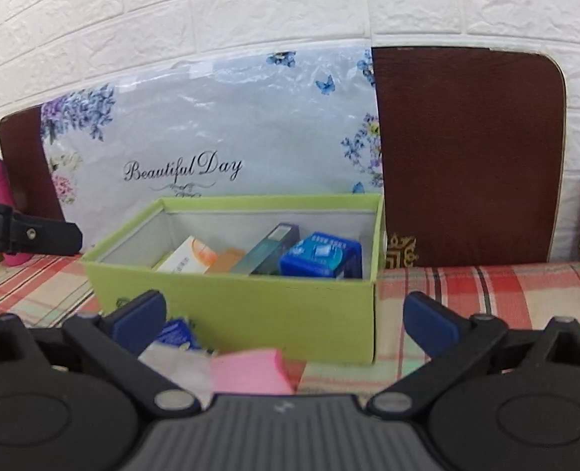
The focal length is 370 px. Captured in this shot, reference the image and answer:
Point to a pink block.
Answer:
(248, 370)

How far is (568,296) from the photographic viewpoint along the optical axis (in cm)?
29.7

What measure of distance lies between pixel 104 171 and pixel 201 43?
0.720 ft

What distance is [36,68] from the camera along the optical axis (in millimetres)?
447

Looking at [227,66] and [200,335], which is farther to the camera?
[227,66]

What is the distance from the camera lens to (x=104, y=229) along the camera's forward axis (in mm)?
511

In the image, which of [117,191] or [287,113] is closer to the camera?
[287,113]

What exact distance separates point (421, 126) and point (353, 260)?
155mm

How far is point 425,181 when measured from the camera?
1.218 feet

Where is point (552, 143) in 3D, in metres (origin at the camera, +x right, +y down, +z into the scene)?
(0.281, -0.091, 0.316)

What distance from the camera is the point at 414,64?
325 millimetres

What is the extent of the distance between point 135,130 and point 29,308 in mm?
281

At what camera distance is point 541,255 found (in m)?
0.369

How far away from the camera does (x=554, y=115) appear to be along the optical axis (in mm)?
304

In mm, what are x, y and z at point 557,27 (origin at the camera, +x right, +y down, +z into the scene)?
(295, -217, 277)

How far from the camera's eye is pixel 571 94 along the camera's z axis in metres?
0.306

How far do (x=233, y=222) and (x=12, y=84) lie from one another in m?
0.476

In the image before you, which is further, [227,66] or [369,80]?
[227,66]
